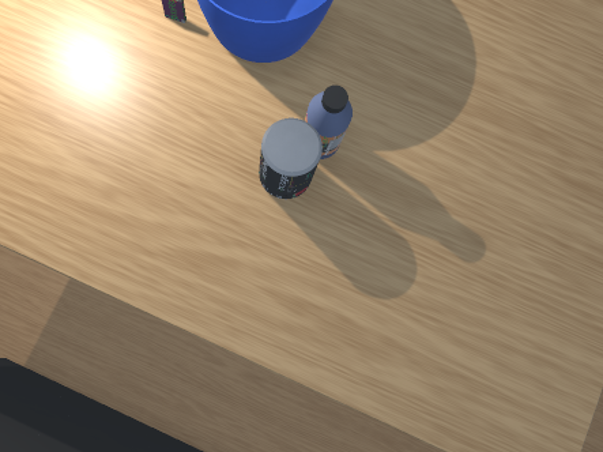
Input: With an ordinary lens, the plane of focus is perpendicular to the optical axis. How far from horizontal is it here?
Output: 14 degrees.
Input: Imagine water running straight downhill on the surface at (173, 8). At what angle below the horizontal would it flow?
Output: 90 degrees.
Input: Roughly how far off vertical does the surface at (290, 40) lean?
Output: 9 degrees.
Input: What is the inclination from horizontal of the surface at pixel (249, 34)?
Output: 84 degrees.
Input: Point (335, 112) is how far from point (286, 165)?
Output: 85 mm.
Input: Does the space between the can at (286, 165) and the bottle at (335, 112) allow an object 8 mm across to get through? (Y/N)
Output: N.
